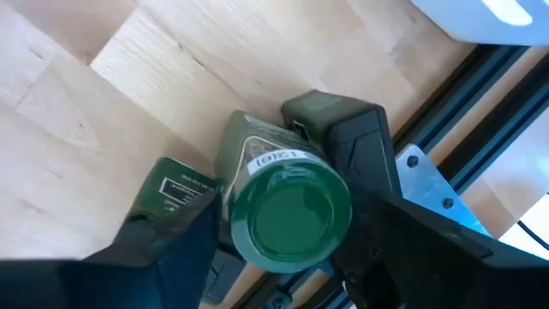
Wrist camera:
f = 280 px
In the pointing direction, the distance still to close between the jaws and the dark tin seen at (176, 189) is 1.8 inches.
Counting only the direction the gripper points, the black frame rail seen at (467, 150) is ahead of the jaw tips by 4.5 inches.
The separation between the fingertips and the green-lidded jar seen at (292, 214) measures 0.6 inches.
